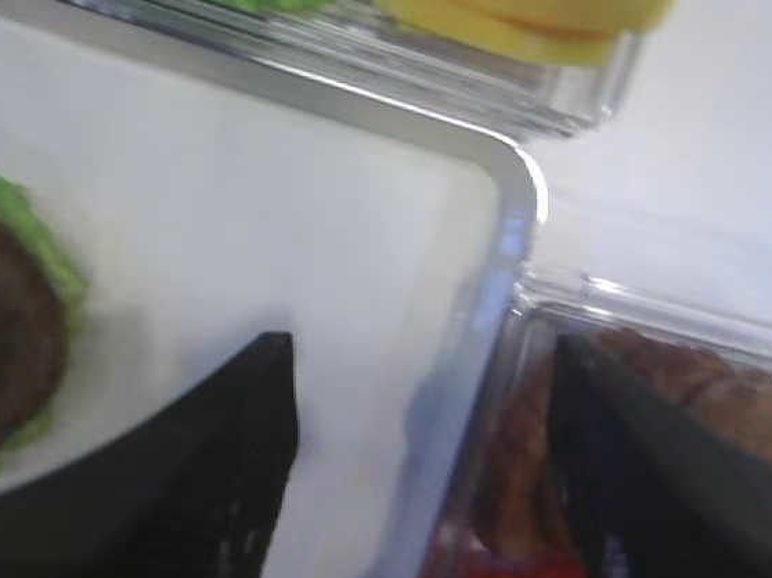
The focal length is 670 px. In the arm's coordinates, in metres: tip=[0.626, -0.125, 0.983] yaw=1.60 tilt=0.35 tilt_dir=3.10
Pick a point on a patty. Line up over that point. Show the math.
Patty: at (24, 313)
Where the gripper would land: (414, 296)
Offset right in the image ≈ -0.130 m
Offset up in the image ≈ -0.002 m
Image right, in the arm's axes = (cos(yaw), sin(yaw)) = (cos(1.60), sin(1.60)) = (-0.029, 1.000)
Image up, in the arm's axes = (-sin(yaw), cos(yaw)) = (-1.000, -0.029)
Move = offset right × image right + offset up × image up = -0.130 × (-0.029, 1.000) + (-0.002) × (-1.000, -0.029) = (0.006, -0.130) m
Target = tip + move = (0.626, -0.125) + (0.006, -0.130) = (0.632, -0.255) m
Distance to move = √(0.006² + (-0.130)²) = 0.130 m
Lined up before the move (within 0.02 m)? 0.130 ≥ 0.02, so no
